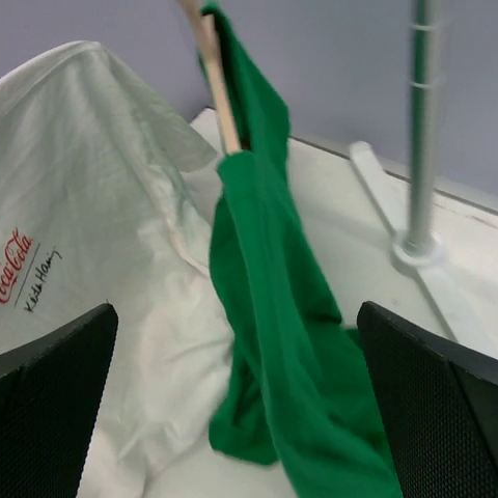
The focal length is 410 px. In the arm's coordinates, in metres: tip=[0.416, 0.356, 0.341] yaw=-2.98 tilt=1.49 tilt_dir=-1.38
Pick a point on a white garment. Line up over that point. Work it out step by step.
White garment: at (73, 217)
Going straight down, the gripper lands at: (330, 450)
Error right in the picture ≈ -0.207 m
Error up in the picture ≈ 0.187 m
Picture right, in the arm's axes = (cos(yaw), sin(yaw)) = (cos(-2.98), sin(-2.98)) = (-0.987, -0.161)
Picture up, in the arm's axes = (-sin(yaw), cos(yaw)) = (0.161, -0.987)
Move = error right × picture right + error up × picture up = -0.207 × (-0.987, -0.161) + 0.187 × (0.161, -0.987) = (0.234, -0.151) m
New position = tip + move = (0.416, 0.356) + (0.234, -0.151) = (0.650, 0.205) m
Length of the move = √(0.234² + (-0.151)²) = 0.278 m
Lined up before the move (within 0.02 m)? 0.278 ≥ 0.02, so no
